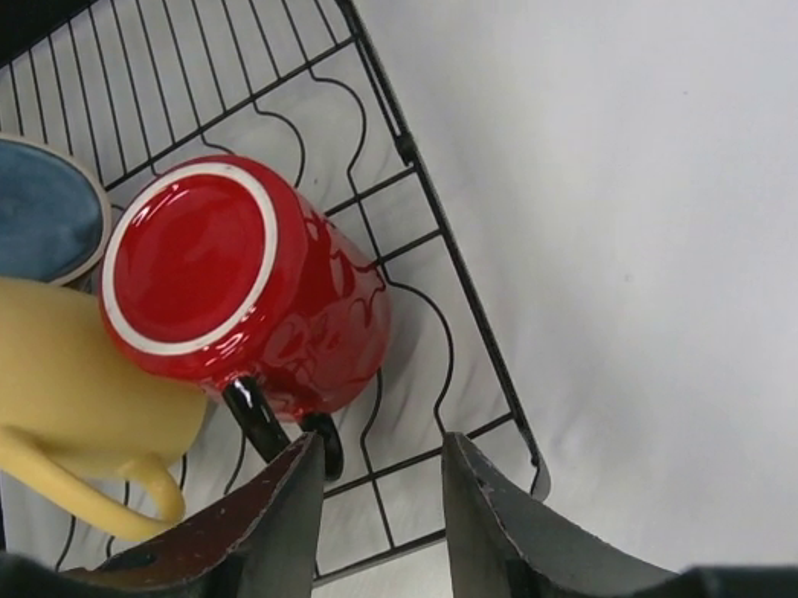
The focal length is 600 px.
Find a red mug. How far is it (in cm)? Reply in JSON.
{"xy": [235, 293], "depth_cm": 19.0}
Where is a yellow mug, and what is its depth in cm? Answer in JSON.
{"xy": [22, 388], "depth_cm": 20.4}
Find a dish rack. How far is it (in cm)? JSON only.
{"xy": [138, 83], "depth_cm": 37.6}
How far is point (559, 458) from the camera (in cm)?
26.6
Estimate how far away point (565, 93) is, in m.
0.30
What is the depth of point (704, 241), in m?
0.27
